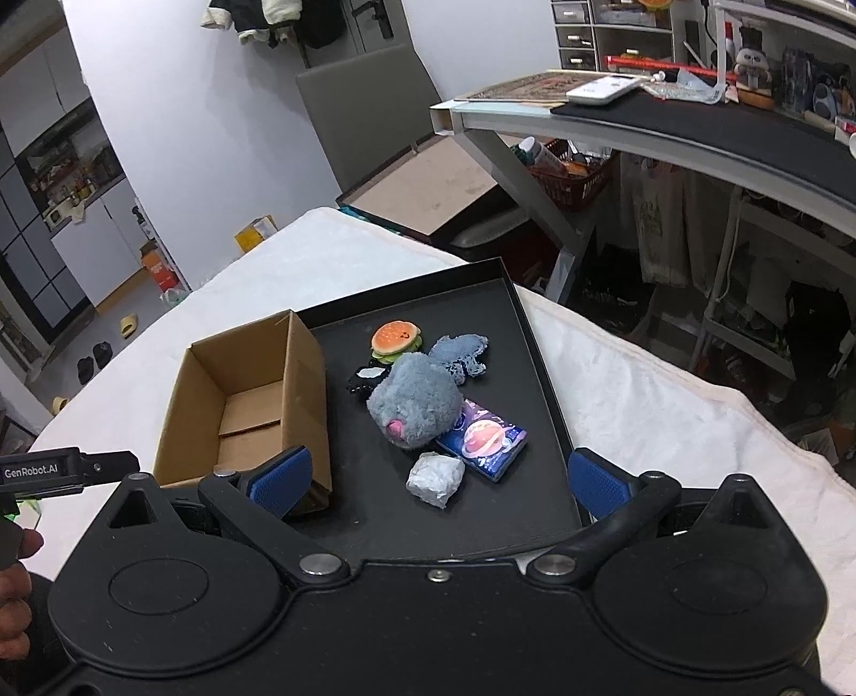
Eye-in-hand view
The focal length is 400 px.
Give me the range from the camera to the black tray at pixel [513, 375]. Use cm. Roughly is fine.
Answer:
Depth: 41 centimetres.
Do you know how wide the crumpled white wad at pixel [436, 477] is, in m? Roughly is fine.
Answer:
I'd put it at 0.04 metres.
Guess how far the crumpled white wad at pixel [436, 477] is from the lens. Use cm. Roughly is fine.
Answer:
Roughly 32 centimetres.
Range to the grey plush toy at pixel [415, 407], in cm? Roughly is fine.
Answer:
The camera is 32 centimetres from the grey plush toy at pixel [415, 407].
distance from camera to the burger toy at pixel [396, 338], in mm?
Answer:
437 millimetres or so.
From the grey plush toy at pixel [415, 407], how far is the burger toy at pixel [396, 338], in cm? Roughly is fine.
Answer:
My estimate is 13 centimetres.
